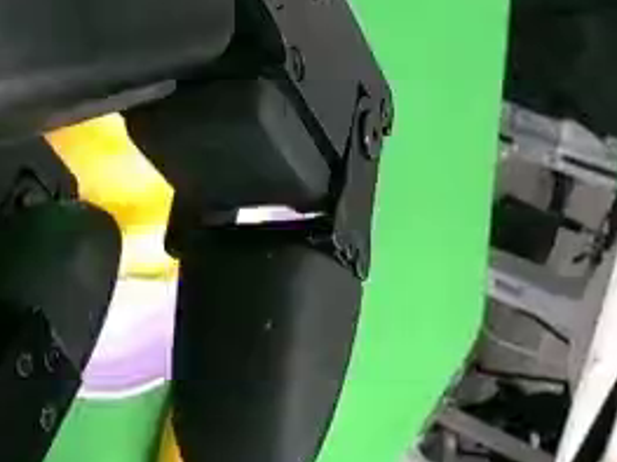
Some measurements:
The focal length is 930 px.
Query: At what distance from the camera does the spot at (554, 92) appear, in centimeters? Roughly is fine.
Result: 108 cm
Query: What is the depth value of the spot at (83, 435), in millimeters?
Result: 376 mm
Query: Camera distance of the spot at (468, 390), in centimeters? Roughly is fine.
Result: 373 cm
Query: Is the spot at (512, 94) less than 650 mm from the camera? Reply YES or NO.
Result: NO
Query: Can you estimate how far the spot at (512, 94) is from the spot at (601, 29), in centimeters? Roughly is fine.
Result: 15 cm
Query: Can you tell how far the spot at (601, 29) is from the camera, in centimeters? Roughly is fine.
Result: 100 cm
